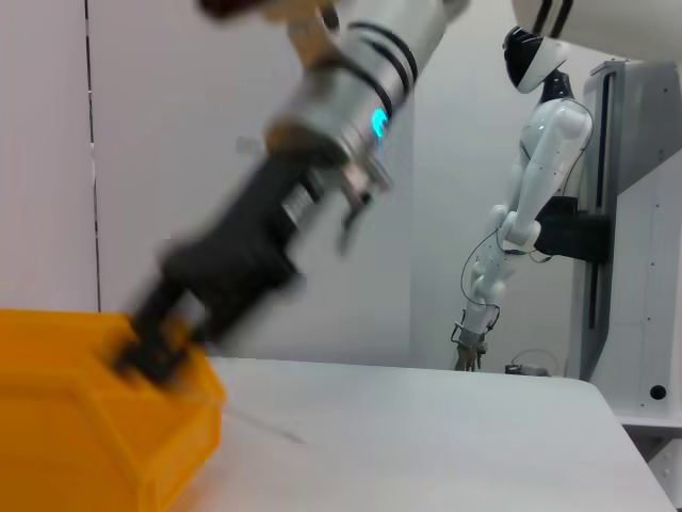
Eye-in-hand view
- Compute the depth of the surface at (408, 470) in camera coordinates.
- 502 millimetres
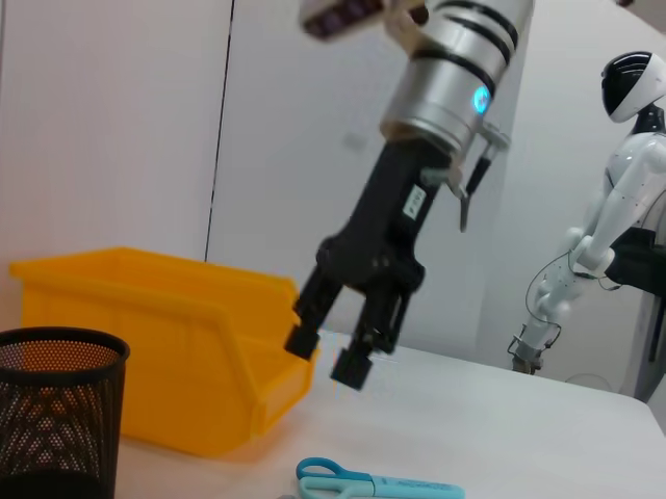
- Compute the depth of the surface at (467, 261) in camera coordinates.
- 847 millimetres
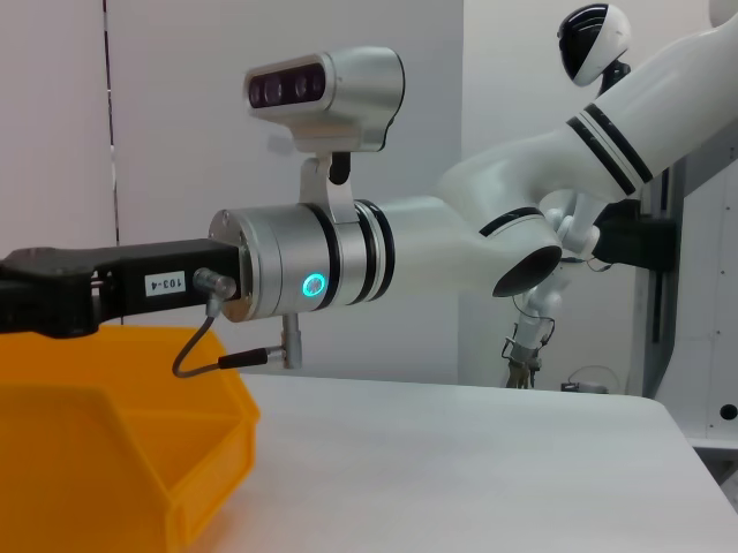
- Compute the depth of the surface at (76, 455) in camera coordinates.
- 369 millimetres
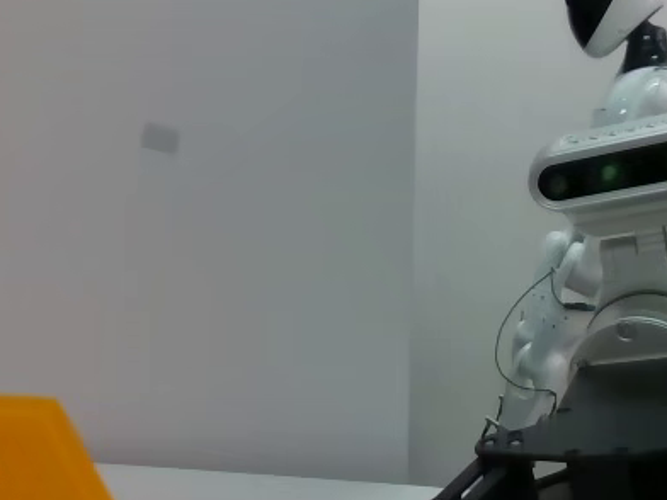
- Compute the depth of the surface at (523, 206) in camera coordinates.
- 2340 millimetres
